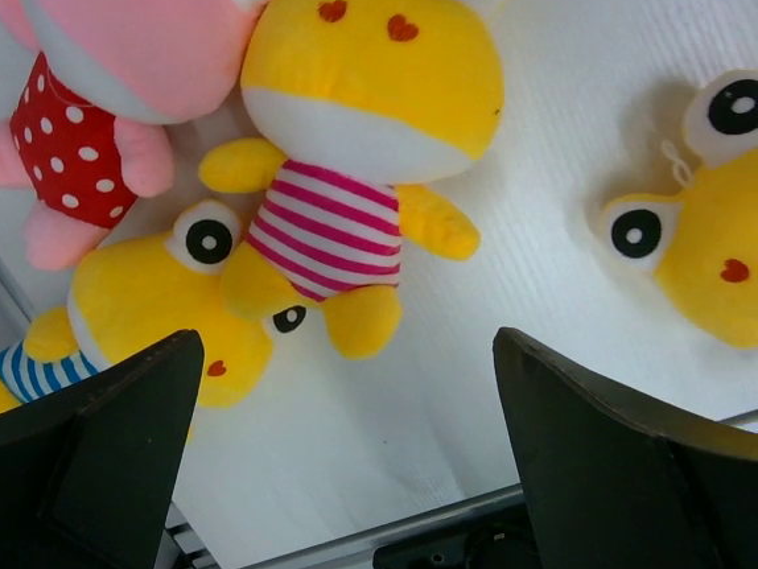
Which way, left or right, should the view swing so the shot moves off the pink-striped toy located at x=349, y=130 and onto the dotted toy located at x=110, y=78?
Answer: Left
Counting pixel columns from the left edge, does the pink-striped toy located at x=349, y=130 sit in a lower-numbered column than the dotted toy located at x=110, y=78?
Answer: No
